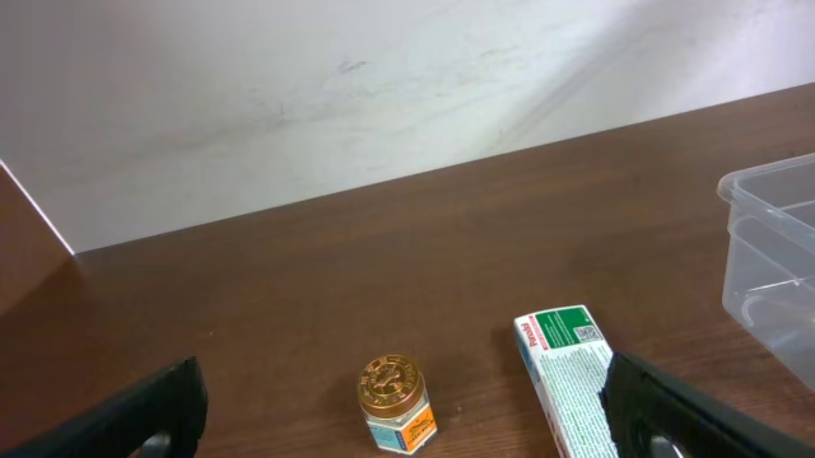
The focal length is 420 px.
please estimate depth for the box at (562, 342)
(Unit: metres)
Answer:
It's roughly 0.267 metres from the lens.
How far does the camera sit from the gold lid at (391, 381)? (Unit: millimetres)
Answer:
Roughly 241 millimetres.
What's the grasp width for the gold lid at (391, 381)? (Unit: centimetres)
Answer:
4.0 centimetres or so.
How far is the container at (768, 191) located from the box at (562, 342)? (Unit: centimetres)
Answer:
It comes to 16.1 centimetres.
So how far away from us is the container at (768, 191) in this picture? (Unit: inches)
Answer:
Maybe 10.1 inches.
